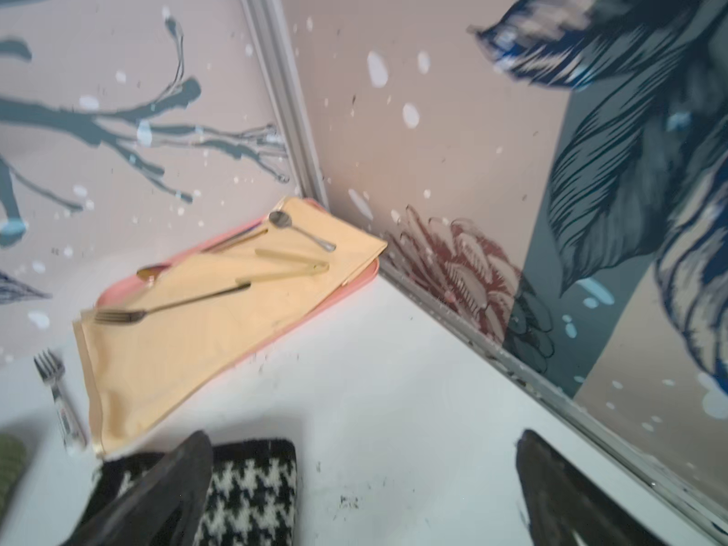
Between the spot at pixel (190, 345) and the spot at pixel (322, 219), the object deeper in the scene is the spot at pixel (322, 219).
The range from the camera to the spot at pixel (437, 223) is 385 millimeters.
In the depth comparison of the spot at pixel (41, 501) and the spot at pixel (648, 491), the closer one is the spot at pixel (648, 491).
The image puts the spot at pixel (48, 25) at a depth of 350 millimeters.
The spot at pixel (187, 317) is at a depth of 432 millimeters.
